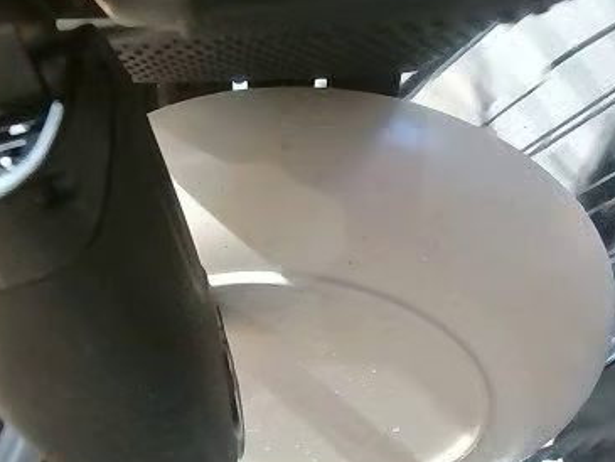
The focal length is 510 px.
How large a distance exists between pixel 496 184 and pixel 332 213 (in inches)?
1.27

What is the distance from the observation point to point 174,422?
77 mm

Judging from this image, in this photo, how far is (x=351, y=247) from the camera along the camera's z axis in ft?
0.32

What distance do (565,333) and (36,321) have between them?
0.344 feet

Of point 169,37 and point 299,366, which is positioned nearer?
point 169,37

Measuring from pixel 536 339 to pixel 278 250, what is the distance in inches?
2.32

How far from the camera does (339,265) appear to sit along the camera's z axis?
97 millimetres

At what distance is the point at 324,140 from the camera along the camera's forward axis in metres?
0.10

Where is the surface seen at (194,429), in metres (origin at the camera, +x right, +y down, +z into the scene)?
(-0.019, 0.033, 0.081)

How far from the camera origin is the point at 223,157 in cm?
9.4

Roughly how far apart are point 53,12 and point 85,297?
3.1cm

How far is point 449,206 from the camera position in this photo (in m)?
0.10

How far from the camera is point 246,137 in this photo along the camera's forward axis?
0.310 feet

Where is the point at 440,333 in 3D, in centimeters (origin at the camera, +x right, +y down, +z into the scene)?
(2.7, 2.1, 10.8)

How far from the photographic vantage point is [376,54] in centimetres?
8.3

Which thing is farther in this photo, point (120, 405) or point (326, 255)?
point (326, 255)

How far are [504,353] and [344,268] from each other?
42mm

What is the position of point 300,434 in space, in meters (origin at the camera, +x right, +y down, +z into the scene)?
(-0.002, 0.057, 0.138)

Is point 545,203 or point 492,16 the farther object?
point 545,203

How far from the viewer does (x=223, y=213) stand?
0.311 ft

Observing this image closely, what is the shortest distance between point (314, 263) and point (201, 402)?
3.3 centimetres
